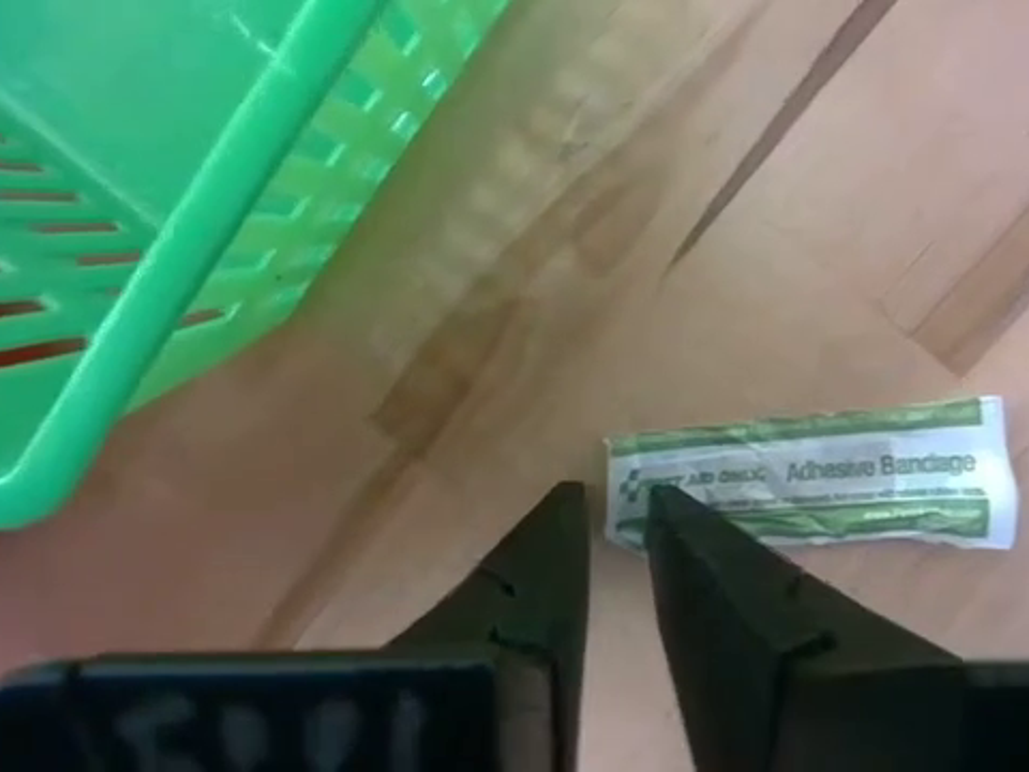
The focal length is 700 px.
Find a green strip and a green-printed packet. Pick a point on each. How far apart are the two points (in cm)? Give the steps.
Green strip: at (948, 414), depth ≈ 10.3 cm
Green-printed packet: at (862, 474), depth ≈ 10.5 cm
Gap across the image ≈ 1.5 cm
Depth gap = 10.5 − 10.3 = 0.2 cm
Straight-line distance = √(gap across the image² + depth gap²) = √(1.5² + 0.2²) = 1.5 cm
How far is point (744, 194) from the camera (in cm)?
10.2
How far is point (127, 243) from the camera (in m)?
0.101
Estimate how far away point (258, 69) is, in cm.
10.5
